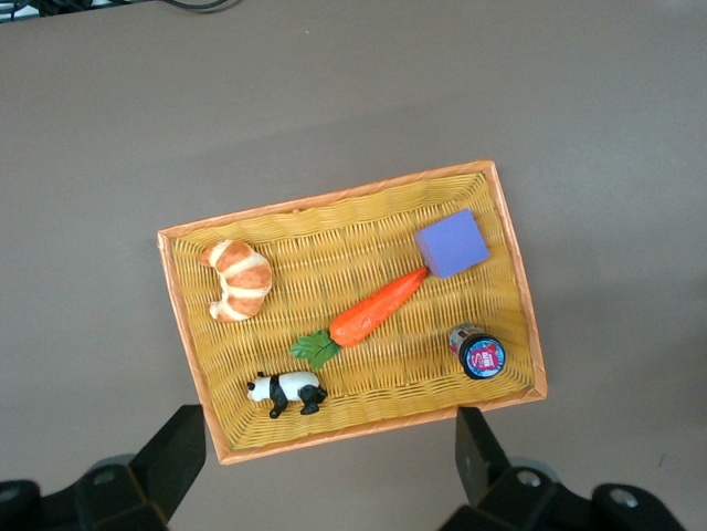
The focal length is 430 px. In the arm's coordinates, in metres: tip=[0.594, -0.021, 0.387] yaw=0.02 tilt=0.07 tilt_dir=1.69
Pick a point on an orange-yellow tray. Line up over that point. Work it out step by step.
Orange-yellow tray: at (186, 332)
Going straight down, the gripper lands at: (351, 317)
Offset right in the picture: about -0.192 m
Offset up in the picture: about -0.012 m
Picture right, in the arm's axes = (cos(yaw), sin(yaw)) = (cos(0.02), sin(0.02)) = (1.000, 0.020)
Picture up, in the arm's axes = (-sin(yaw), cos(yaw)) = (-0.020, 1.000)
Move = offset right * picture right + offset up * picture up = -0.192 * (1.000, 0.020) + (-0.012) * (-0.020, 1.000) = (-0.192, -0.016) m
New position = tip + move = (0.594, -0.021) + (-0.192, -0.016) = (0.402, -0.037) m
Distance to move = sqrt((-0.192)^2 + (-0.016)^2) = 0.193 m
Already lined up (within 0.02 m)? 0.193 >= 0.02, so no
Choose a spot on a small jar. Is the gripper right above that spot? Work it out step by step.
Small jar: at (477, 354)
Going straight down, the gripper lands at: (351, 317)
Offset right in the picture: about 0.137 m
Offset up in the picture: about -0.036 m
Picture right, in the arm's axes = (cos(yaw), sin(yaw)) = (cos(0.02), sin(0.02)) = (1.000, 0.020)
Picture up, in the arm's axes = (-sin(yaw), cos(yaw)) = (-0.020, 1.000)
Move = offset right * picture right + offset up * picture up = 0.137 * (1.000, 0.020) + (-0.036) * (-0.020, 1.000) = (0.138, -0.033) m
New position = tip + move = (0.594, -0.021) + (0.138, -0.033) = (0.732, -0.054) m
Distance to move = sqrt(0.138^2 + (-0.033)^2) = 0.142 m
Lined up (within 0.02 m)? 0.142 >= 0.02, so no
